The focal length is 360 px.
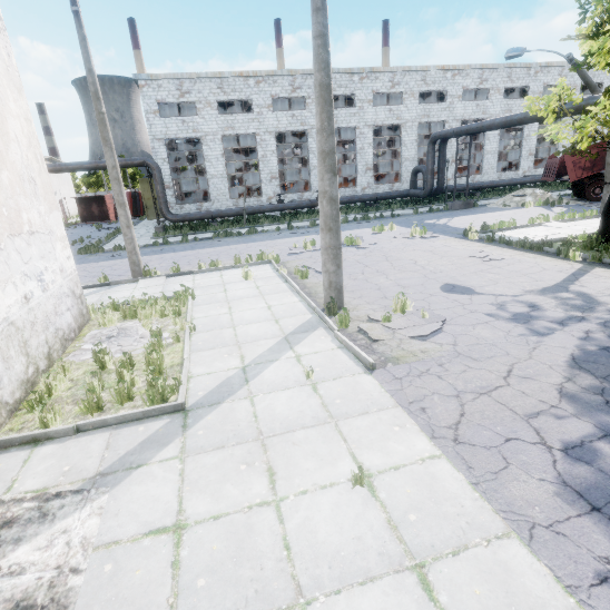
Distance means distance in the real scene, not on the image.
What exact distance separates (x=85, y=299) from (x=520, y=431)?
9945 millimetres

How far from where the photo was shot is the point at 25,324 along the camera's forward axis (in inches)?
246

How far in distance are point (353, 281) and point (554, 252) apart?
708 cm

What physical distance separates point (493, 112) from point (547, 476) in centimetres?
4017

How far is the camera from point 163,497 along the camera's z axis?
153 inches

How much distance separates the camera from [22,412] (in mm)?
5574

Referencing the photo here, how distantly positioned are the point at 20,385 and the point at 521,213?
24.6 m

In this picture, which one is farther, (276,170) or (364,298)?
(276,170)

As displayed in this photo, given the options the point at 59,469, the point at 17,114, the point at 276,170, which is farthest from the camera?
the point at 276,170

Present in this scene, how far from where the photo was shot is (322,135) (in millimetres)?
7494

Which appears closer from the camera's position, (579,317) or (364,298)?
(579,317)

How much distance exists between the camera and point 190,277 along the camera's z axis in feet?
42.8

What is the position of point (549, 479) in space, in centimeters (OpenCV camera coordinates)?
(253, 181, 383)

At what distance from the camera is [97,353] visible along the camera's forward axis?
21.6ft

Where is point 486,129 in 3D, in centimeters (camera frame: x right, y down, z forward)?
(1078, -1046, 2152)

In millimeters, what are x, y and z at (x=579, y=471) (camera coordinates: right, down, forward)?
(2891, 1754, 3901)

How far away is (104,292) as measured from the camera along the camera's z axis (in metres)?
12.1

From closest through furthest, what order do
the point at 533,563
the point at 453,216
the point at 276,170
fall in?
1. the point at 533,563
2. the point at 453,216
3. the point at 276,170

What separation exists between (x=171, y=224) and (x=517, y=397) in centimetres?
2978

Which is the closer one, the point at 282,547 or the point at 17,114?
the point at 282,547

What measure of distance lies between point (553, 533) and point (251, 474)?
2.96 metres

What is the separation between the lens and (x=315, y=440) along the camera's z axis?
458 cm

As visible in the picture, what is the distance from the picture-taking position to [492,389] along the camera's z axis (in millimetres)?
5368
